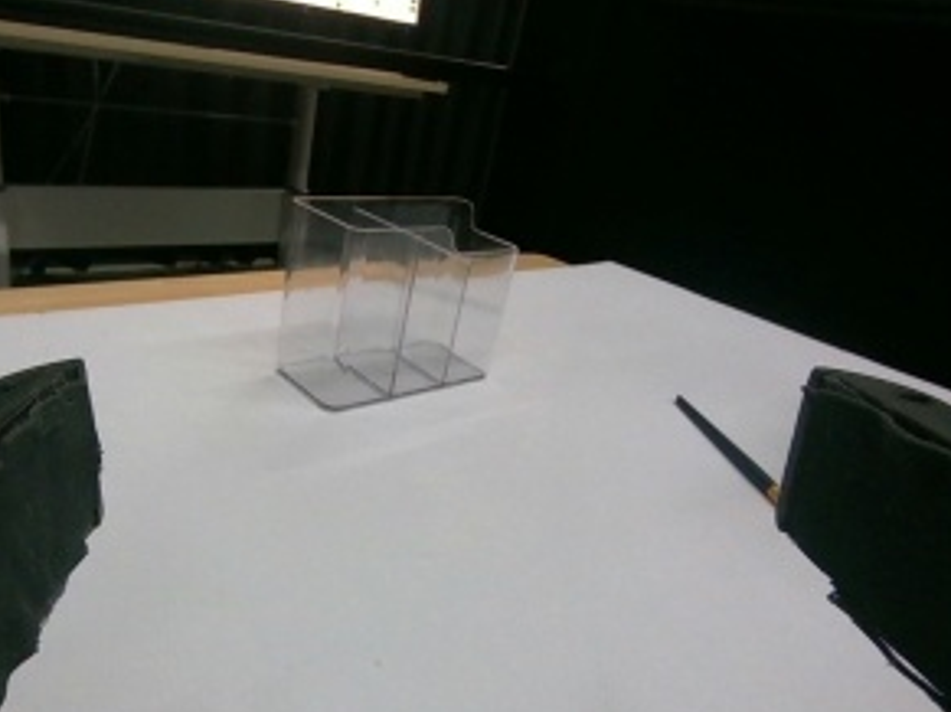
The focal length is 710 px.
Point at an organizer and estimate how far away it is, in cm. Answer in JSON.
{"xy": [400, 275], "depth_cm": 37.3}
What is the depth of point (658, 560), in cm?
30.8
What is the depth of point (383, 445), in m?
0.361
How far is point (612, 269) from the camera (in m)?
0.766
